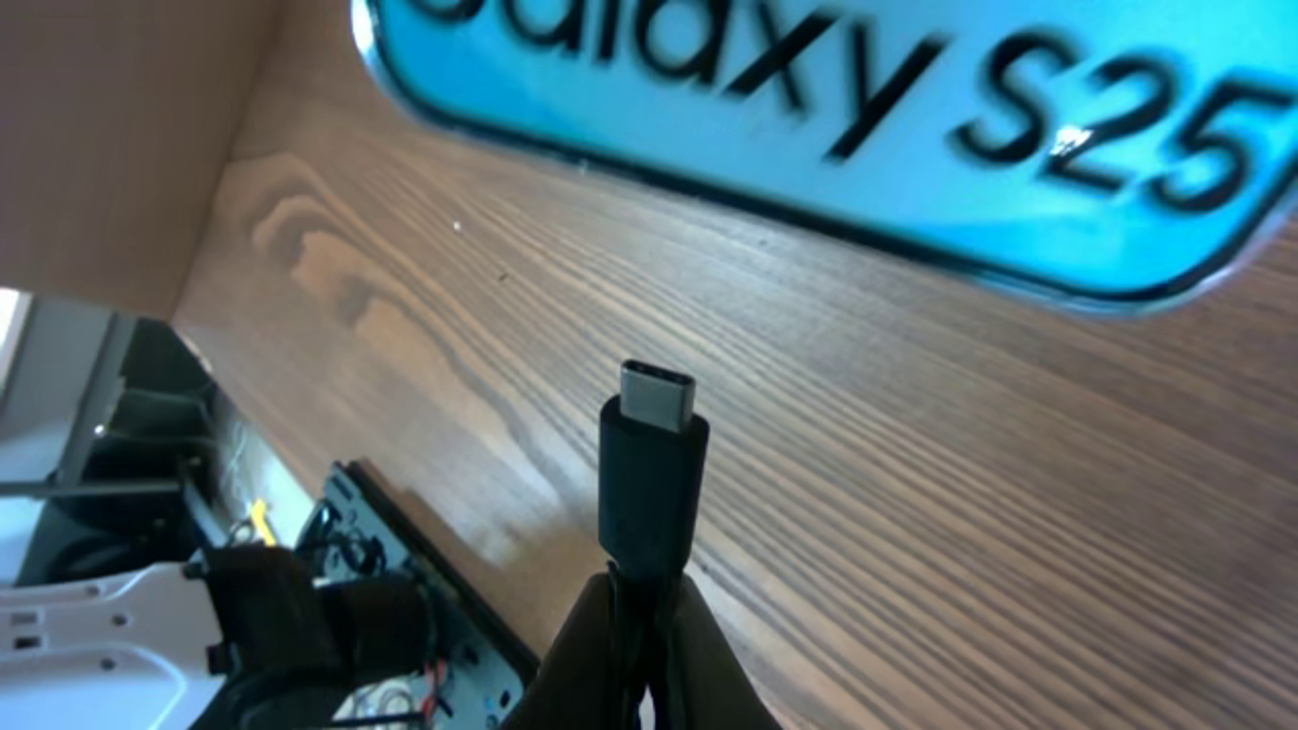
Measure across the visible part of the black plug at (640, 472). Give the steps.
Real span ≈ 1.3 cm
Opposite edges: (598, 470), (700, 475)
Span in pixels = √((700 − 598)² + (475 − 470)²) = 102 px
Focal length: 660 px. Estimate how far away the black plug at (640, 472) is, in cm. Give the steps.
Depth = focal length × real span ÷ span in pixels = 660 × 1.3 ÷ 102 = 8.4 cm
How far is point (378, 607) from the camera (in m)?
0.384
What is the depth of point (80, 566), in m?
2.297
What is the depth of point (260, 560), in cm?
33.8
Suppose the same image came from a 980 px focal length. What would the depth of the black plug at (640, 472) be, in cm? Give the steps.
Depth = focal length × real span ÷ span in pixels = 980 × 1.3 ÷ 102 = 12.5 cm
